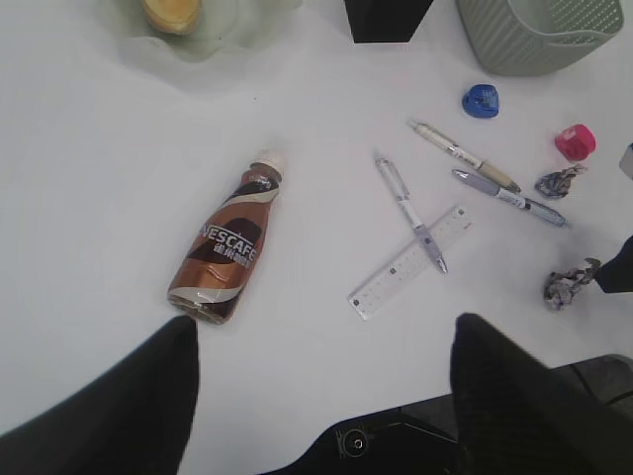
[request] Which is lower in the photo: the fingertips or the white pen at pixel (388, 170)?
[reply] The fingertips are lower in the photo.
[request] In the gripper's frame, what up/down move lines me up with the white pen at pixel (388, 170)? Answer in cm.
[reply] Go 6.3 cm down.
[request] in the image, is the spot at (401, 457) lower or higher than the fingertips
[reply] The spot at (401, 457) is lower in the image.
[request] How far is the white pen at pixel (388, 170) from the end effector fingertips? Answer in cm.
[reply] Close to 41.4 cm.
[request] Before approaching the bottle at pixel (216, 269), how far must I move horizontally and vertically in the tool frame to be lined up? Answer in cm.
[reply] Shift 8.7 cm left and 10.8 cm down.
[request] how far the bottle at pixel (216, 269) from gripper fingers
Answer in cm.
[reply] I estimate 29.2 cm.
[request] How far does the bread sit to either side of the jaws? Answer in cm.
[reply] It's 14.1 cm left.
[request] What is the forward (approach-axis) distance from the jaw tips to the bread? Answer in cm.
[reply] Around 40.8 cm forward.
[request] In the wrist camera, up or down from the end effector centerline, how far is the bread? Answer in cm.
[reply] Move 8.6 cm up.
